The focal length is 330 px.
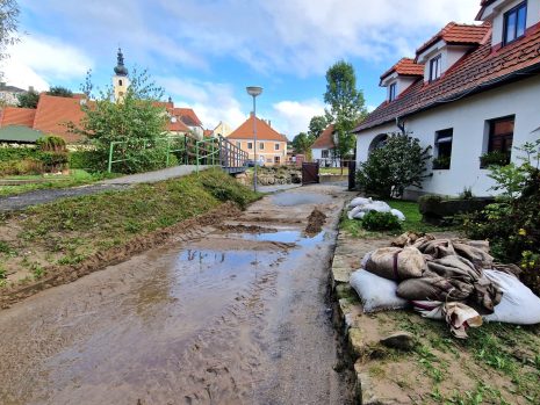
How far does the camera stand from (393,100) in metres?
16.4

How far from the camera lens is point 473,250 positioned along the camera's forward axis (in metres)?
3.49

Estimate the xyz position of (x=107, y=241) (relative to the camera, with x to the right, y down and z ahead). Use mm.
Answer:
(-2809, 686, 5819)

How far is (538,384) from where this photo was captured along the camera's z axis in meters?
2.07

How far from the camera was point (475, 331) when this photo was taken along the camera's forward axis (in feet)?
8.91

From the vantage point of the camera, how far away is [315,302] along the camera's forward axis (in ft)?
13.5

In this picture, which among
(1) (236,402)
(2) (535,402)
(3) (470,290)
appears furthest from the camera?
(3) (470,290)

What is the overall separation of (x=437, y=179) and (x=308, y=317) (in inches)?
336

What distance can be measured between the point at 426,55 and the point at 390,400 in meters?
14.0

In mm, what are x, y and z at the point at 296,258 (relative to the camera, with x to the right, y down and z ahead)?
(490, 1004, 5882)

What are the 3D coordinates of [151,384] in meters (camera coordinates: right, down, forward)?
(-0.90, 1.40, 2.56)

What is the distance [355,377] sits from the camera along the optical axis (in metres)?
2.43

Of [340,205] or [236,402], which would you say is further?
[340,205]

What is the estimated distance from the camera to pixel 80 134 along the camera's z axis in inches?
534

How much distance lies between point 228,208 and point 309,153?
172ft

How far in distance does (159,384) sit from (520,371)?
2.63 meters

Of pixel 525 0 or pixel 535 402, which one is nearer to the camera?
pixel 535 402

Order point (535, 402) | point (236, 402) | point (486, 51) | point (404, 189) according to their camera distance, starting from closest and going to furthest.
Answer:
point (535, 402) < point (236, 402) < point (486, 51) < point (404, 189)

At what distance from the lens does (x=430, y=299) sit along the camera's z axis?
3.04 metres

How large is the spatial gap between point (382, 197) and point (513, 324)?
10126 millimetres

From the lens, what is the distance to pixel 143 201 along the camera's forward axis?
26.1ft

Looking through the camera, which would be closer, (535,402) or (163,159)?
(535,402)

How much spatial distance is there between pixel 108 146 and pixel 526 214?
13.4 meters
